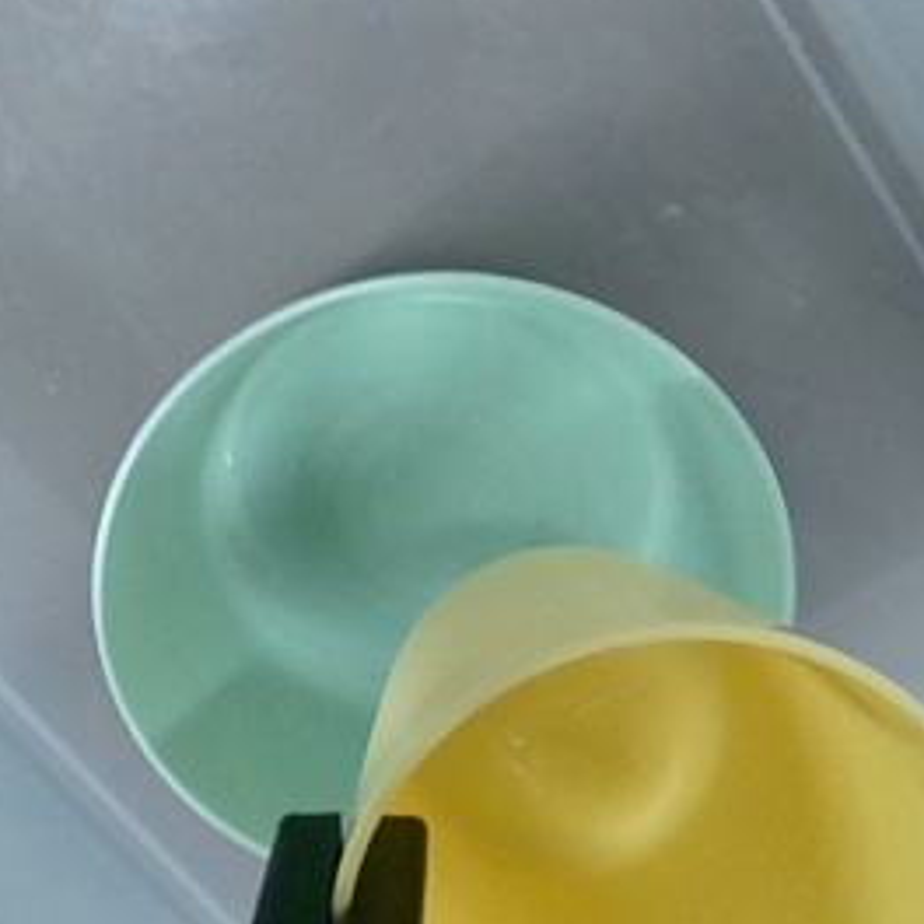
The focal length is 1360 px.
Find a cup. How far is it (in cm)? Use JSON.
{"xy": [411, 428], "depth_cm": 26.8}
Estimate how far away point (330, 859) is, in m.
0.149
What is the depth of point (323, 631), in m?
0.279
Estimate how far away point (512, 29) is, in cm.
24.5
